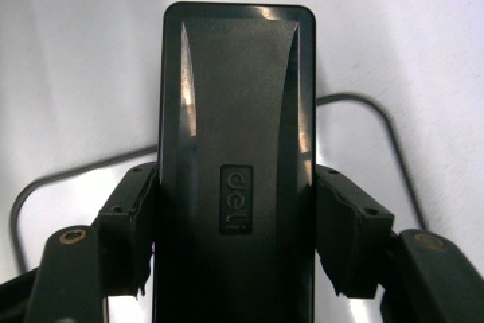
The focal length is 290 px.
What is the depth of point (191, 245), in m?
0.076
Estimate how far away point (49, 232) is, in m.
0.118
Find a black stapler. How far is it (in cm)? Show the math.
Pixel: (237, 167)
Opposite edges: (159, 162), (313, 162)
Apparent size = 313 - 159 = 154 px
Physical size: about 4.2 cm
Distance = focal length * physical size / apparent size = 290 * 4.2 / 154 = 7.9 cm
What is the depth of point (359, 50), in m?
0.124
